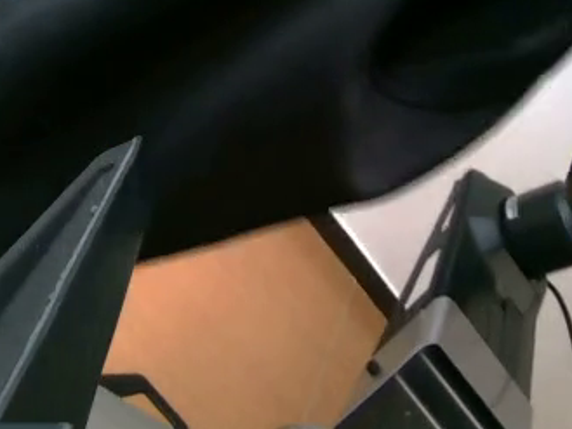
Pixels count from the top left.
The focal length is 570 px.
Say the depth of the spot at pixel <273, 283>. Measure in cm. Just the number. 155.1
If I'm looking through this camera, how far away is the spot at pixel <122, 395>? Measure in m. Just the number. 0.953
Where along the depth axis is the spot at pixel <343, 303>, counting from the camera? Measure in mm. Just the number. 1736
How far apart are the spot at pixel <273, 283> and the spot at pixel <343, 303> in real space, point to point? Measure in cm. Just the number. 29.0
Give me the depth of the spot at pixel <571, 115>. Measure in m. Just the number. 1.195
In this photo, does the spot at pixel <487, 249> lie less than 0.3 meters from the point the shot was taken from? no
